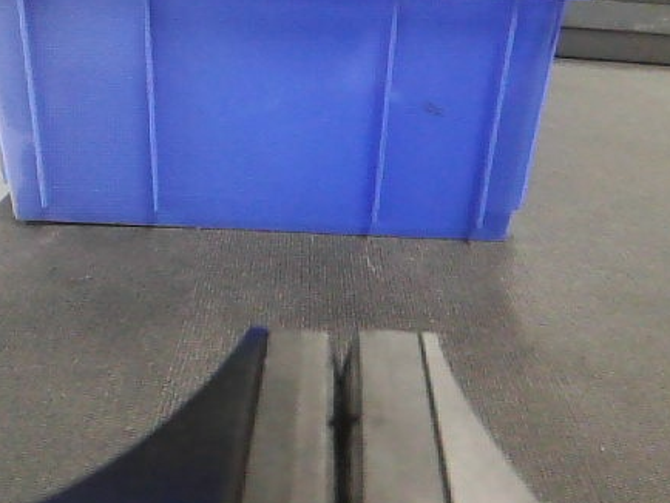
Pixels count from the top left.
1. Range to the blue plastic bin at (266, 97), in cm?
43.6 cm
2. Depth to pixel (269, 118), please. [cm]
44.2 cm
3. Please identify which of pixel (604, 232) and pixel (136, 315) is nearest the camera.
pixel (136, 315)
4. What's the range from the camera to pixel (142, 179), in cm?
45.3 cm
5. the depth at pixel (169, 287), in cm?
41.0 cm
